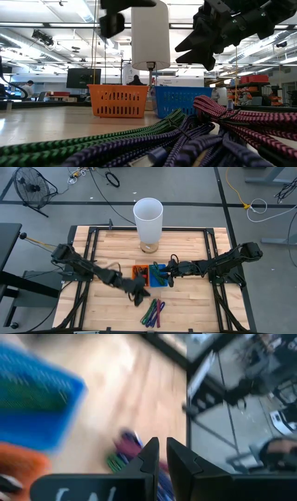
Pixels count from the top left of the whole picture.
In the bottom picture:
Input: In the left-right direction, how far is the blue basket near (37, 413) from the fingers?
1) left by 178 millimeters 2) right by 178 millimeters
Output: 1
